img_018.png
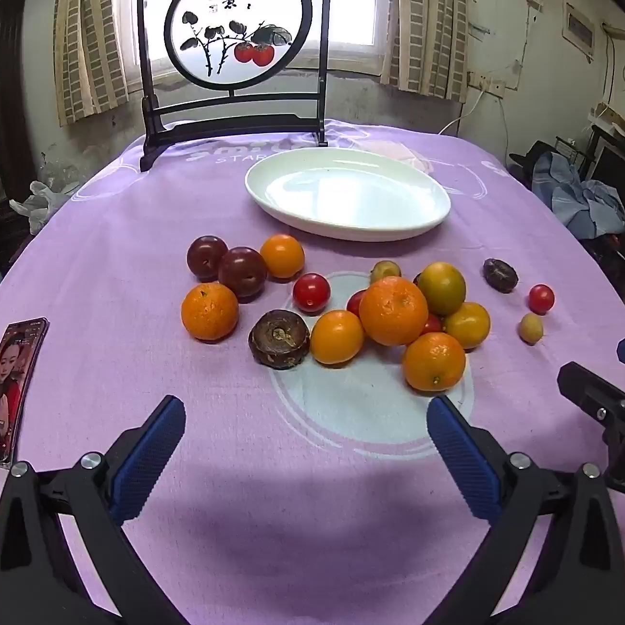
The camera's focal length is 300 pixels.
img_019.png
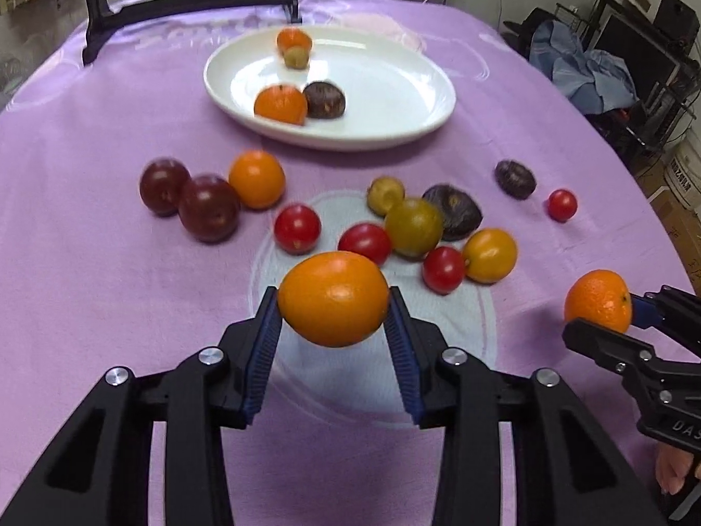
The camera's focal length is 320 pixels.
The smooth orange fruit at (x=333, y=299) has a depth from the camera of 10 cm.
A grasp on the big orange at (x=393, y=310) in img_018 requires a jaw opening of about 4 cm.
